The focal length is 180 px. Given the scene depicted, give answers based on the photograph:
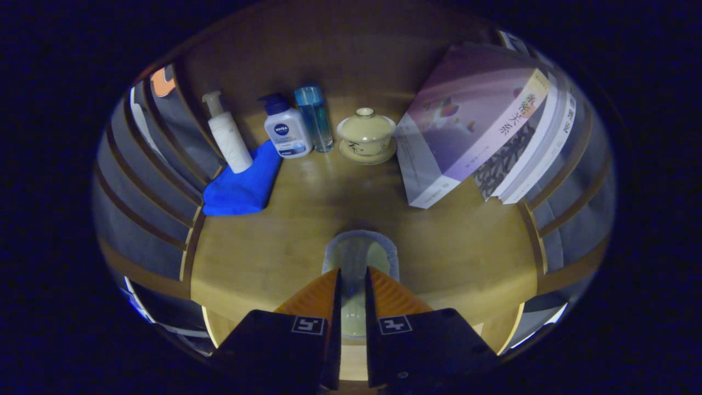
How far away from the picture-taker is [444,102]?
5.87 inches

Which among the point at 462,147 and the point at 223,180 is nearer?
the point at 462,147

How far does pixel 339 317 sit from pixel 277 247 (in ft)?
0.48

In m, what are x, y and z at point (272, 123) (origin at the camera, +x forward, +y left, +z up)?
(0.211, 0.120, 0.126)

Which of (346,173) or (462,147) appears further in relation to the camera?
(346,173)

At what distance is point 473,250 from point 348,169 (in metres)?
0.21

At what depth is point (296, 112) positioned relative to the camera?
21.4 centimetres

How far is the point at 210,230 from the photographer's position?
210 millimetres

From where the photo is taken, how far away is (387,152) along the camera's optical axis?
24.4cm

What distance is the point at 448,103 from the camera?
5.64 inches

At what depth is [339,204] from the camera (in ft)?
0.73

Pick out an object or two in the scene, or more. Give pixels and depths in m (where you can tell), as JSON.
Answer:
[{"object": "blue cap", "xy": [276, 105], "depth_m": 0.191}, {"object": "saucer", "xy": [366, 159], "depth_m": 0.247}, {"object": "wooden countertop", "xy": [274, 257], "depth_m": 0.185}, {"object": "white pump bottle", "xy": [228, 137], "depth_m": 0.215}, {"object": "blue cloth", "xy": [244, 184], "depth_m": 0.236}, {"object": "small pale cup", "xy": [360, 251]}]

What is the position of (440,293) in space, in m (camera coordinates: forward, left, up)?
(0.144, -0.089, -0.112)

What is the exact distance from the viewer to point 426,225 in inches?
7.65

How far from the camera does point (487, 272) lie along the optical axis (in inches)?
5.72

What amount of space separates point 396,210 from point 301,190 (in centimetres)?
13.4

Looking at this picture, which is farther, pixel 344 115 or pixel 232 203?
pixel 344 115

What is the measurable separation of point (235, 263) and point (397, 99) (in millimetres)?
359
